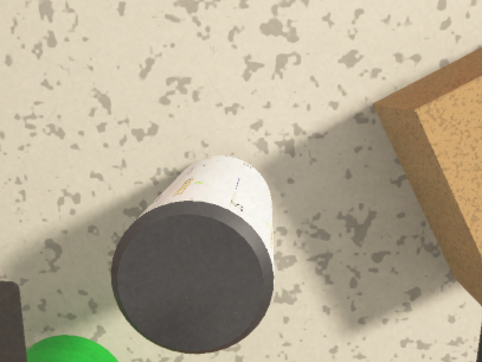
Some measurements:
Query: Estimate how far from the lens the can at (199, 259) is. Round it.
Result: 7 inches
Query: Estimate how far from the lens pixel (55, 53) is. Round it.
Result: 11 inches
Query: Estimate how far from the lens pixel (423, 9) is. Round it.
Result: 10 inches
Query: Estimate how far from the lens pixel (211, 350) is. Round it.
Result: 7 inches
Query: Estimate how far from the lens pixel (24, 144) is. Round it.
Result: 12 inches
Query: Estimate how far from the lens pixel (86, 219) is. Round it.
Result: 12 inches
